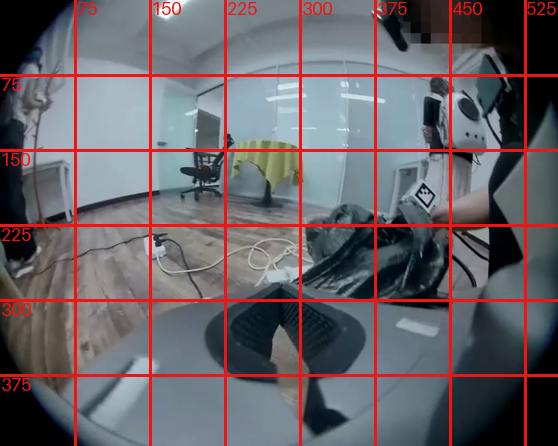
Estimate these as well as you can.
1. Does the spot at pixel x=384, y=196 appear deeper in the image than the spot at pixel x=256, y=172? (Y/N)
N
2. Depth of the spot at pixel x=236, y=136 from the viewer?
2.2 m
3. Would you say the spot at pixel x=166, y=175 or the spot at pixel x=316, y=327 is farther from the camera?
the spot at pixel x=166, y=175
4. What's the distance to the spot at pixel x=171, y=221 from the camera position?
0.9 m
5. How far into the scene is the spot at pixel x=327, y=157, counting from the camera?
1.8 m
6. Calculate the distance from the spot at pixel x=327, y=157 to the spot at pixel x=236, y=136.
1.7 m
